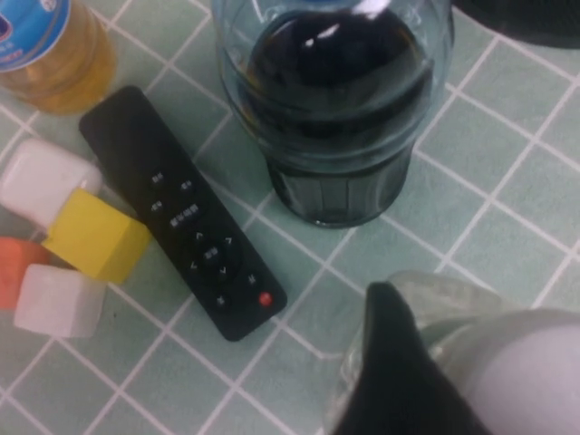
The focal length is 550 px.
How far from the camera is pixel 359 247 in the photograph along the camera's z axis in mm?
291

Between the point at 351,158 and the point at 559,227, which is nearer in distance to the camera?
the point at 351,158

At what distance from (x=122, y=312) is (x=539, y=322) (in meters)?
0.243

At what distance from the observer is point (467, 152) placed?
294 millimetres

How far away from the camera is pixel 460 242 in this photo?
11.25 inches

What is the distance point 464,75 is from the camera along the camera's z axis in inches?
11.90

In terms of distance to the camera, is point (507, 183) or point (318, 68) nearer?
point (318, 68)

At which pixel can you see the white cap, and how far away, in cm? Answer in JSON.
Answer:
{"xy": [535, 372], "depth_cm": 8.3}

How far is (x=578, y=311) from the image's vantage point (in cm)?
27.3

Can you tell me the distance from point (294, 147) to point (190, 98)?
0.166m

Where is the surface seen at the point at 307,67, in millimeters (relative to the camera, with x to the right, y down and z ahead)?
(5, -40, 138)

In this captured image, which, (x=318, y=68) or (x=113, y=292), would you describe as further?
(x=113, y=292)

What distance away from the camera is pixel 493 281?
0.280 meters

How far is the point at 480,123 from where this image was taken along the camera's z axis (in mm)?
296

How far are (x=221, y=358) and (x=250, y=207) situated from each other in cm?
8.2

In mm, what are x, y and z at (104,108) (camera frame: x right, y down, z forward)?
(-101, -67, 304)

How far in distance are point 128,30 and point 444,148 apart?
19.8 cm

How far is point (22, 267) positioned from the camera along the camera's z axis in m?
0.284
